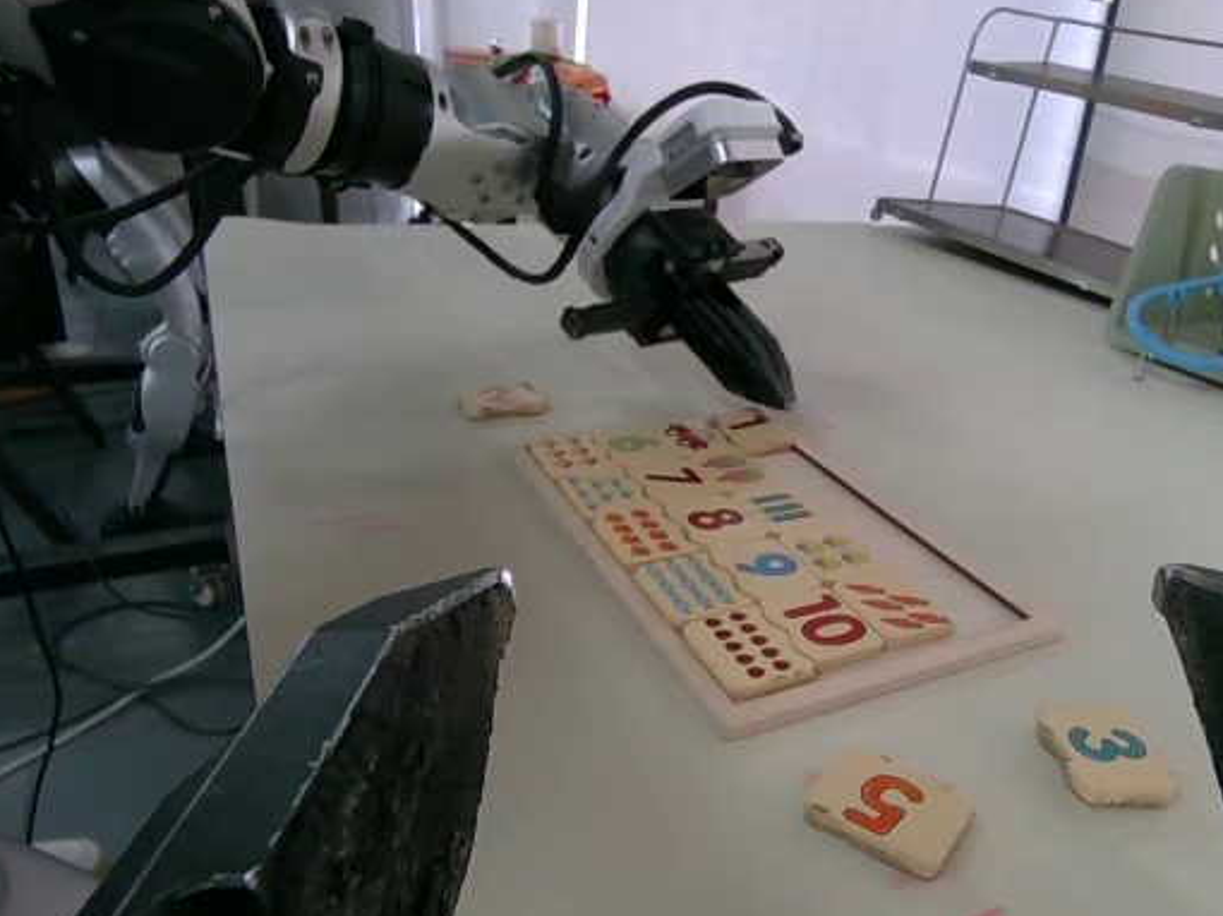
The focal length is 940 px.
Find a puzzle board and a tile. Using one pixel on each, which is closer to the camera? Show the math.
Puzzle board: at (876, 550), depth ~ 34.2 cm
Tile: at (898, 814), depth ~ 22.2 cm
Depths: 22.2 < 34.2
Closer: tile
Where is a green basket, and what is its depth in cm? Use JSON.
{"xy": [1195, 202], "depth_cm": 59.5}
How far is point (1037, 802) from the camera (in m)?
0.24
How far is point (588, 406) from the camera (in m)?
0.44
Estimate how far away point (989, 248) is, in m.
0.78
